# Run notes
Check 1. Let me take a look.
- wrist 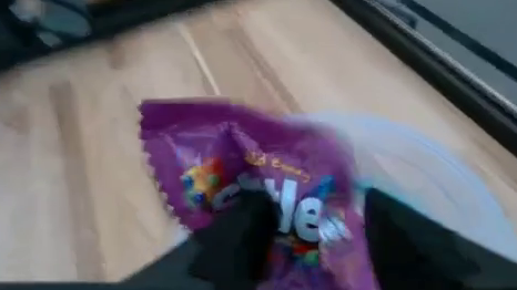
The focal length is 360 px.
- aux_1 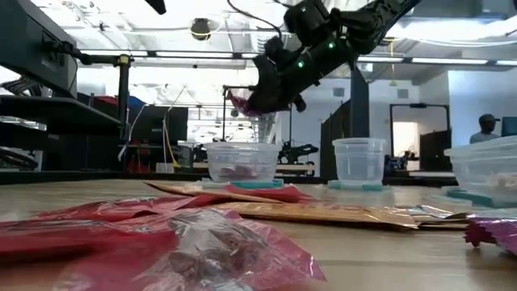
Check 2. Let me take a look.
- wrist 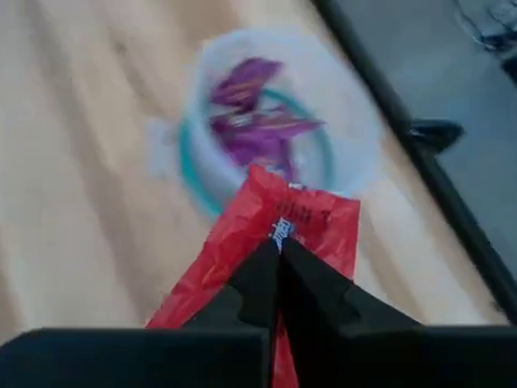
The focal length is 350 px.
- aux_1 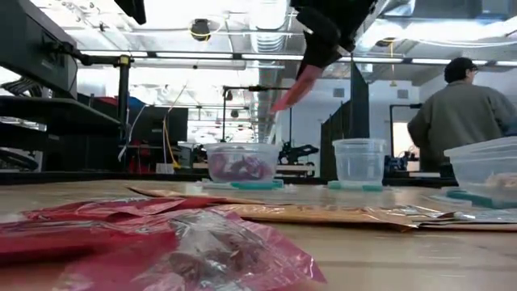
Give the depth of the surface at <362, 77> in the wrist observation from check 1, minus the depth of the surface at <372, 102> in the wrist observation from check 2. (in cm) -7.5
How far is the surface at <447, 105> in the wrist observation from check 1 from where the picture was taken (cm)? 31.4
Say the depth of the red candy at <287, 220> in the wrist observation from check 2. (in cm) 11.1
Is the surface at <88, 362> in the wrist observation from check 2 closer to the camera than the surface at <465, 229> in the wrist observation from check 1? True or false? true
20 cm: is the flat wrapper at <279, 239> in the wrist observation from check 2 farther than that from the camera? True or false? false
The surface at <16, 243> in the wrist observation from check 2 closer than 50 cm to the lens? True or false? true
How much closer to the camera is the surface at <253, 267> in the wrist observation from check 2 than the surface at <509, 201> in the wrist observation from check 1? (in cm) 16.9
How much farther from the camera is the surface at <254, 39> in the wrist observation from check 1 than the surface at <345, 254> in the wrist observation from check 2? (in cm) 30.7
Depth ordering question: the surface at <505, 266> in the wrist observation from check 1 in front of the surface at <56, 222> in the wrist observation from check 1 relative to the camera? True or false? true
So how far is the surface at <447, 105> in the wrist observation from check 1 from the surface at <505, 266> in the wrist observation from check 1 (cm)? 29.1
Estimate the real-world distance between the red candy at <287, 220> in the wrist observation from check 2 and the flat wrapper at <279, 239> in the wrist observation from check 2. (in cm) 0.8
